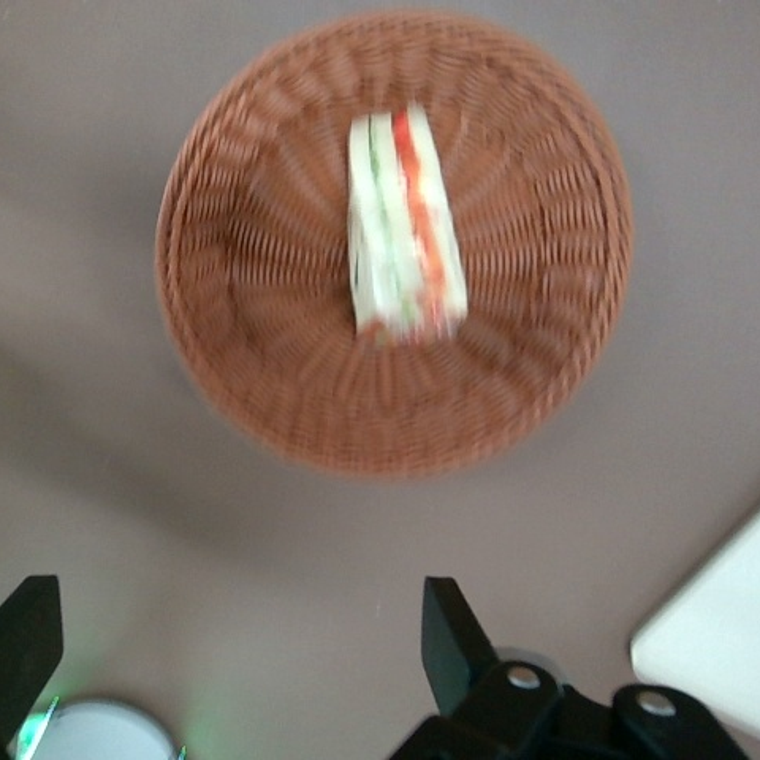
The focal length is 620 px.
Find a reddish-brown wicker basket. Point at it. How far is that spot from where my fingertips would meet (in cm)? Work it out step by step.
Where the fingertips would meet: at (246, 585), depth ≈ 16.3 cm
Reddish-brown wicker basket: at (254, 206), depth ≈ 41.7 cm
Ahead = object depth - fingertip depth = 41.7 - 16.3 = 25.4 cm
Right of the fingertips ≈ -1.4 cm
Down from the fingertips ≈ -17.6 cm
Straight-line distance = sqrt(ahead^2 + right^2 + down^2) = sqrt(25.4^2 + (-1.4)^2 + (-17.6)^2) = 30.9 cm
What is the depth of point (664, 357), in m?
0.44
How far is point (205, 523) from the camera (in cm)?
53.9
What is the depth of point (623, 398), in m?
0.46
